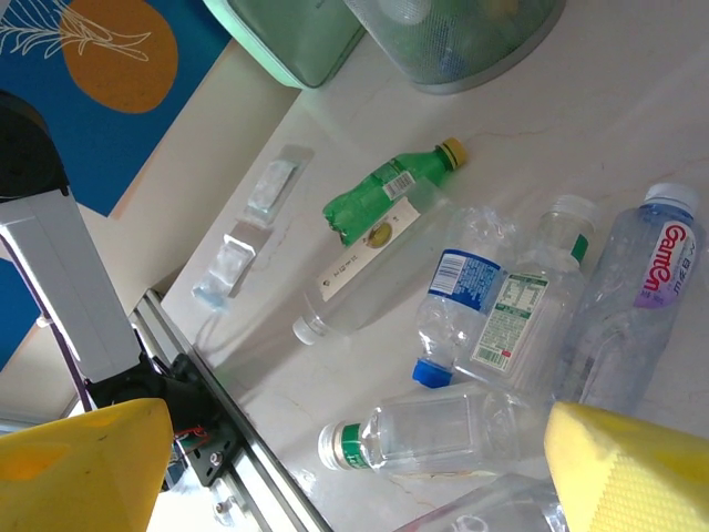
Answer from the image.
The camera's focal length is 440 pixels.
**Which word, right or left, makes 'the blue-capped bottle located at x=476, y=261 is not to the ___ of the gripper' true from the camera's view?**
left

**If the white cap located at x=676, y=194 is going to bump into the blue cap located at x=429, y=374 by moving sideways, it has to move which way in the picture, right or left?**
left

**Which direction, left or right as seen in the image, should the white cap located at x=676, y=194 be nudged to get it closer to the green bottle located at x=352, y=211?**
left

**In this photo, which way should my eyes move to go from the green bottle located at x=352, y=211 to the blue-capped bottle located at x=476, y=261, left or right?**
right

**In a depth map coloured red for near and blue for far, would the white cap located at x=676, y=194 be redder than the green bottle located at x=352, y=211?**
yes

